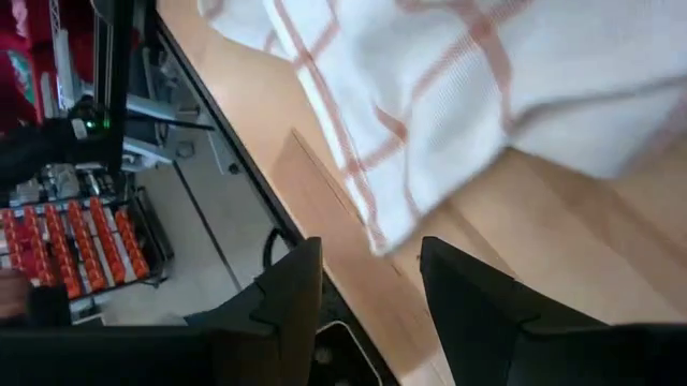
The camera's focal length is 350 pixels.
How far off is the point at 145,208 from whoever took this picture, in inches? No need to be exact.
129
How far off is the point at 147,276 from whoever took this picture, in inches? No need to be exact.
116
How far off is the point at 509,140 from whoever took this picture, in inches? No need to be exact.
5
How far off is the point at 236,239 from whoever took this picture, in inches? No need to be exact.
83
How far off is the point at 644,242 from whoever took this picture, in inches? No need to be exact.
4
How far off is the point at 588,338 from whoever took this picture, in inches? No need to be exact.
2
